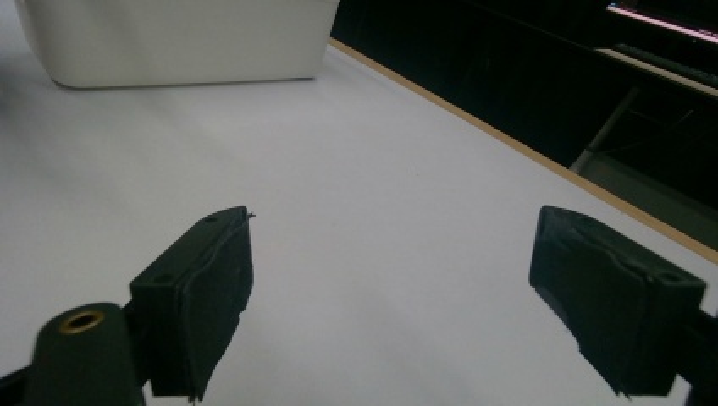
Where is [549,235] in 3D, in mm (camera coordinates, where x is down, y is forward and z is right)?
(8, 91, 47)

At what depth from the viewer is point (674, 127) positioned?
55.14 inches

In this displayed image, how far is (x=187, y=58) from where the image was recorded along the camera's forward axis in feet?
1.072

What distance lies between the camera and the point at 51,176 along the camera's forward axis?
0.688ft

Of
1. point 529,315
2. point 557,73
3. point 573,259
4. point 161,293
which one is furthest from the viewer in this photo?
point 557,73

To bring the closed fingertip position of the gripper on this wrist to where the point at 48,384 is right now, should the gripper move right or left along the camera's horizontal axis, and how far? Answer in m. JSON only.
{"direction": "left", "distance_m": 0.049}

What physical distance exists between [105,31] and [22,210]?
15.9 cm

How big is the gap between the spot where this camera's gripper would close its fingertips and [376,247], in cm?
12.8

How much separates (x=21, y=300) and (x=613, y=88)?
5.916ft

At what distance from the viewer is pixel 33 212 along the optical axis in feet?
0.614

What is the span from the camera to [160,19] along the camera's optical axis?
0.954 ft

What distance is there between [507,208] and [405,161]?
100 mm

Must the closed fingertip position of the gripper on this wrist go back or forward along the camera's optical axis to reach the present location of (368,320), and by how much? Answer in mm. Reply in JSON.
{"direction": "forward", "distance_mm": 80}

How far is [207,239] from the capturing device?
3.12 inches

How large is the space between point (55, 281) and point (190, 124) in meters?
0.165

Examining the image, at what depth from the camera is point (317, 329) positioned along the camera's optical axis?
0.180 metres

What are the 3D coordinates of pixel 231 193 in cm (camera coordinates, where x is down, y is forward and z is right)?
(-0.6, 24.1, -8.3)

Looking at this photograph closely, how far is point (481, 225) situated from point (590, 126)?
5.165ft

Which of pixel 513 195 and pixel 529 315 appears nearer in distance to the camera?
pixel 529 315

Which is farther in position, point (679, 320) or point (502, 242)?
point (502, 242)

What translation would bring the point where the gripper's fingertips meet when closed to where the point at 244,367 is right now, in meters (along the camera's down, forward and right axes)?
(0.064, 0.043, -0.057)

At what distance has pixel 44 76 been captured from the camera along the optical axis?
0.291 m

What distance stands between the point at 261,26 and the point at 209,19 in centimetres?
5.4

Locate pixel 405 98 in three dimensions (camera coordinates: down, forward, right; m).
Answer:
(-0.138, 0.488, 0.063)

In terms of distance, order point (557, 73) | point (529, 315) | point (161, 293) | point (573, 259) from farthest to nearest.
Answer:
point (557, 73)
point (529, 315)
point (573, 259)
point (161, 293)

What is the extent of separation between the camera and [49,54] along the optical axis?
0.884 feet

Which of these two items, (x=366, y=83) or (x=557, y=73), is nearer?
(x=366, y=83)
